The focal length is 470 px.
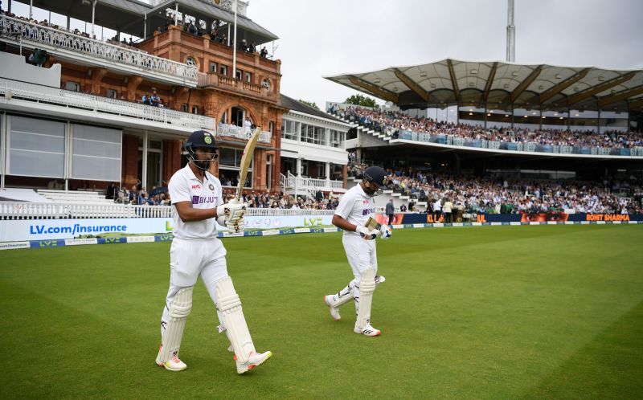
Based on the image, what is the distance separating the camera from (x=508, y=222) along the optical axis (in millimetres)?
36719

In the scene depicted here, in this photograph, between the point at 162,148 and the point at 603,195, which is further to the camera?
the point at 603,195

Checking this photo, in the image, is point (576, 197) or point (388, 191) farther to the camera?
point (576, 197)

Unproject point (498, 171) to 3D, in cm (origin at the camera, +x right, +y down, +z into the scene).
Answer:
(2103, -339, 5591)

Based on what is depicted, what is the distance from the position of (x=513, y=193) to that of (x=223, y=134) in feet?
105

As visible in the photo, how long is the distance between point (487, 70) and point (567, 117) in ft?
58.7

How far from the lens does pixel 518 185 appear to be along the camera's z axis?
52438 mm

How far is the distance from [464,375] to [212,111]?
29196mm

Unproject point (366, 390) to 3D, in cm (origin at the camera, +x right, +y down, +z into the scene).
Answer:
(41, 173, 426)

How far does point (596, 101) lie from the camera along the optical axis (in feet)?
186

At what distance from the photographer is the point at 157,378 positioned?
14.8 ft

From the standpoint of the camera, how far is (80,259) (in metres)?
12.8

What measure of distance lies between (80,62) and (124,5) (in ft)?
27.9

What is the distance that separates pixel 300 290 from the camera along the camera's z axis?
9.01 metres

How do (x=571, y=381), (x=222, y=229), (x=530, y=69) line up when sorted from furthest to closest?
(x=530, y=69) > (x=222, y=229) > (x=571, y=381)

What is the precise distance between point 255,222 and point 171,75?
11779mm

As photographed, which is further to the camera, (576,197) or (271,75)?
(576,197)

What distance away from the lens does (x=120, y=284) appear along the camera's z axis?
9.22m

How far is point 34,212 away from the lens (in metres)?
18.6

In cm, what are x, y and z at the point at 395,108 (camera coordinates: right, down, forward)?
(904, -1132, 5794)

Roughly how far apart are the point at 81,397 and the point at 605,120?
66.9 metres

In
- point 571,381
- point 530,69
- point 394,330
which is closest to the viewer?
point 571,381

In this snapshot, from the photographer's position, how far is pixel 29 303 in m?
7.41
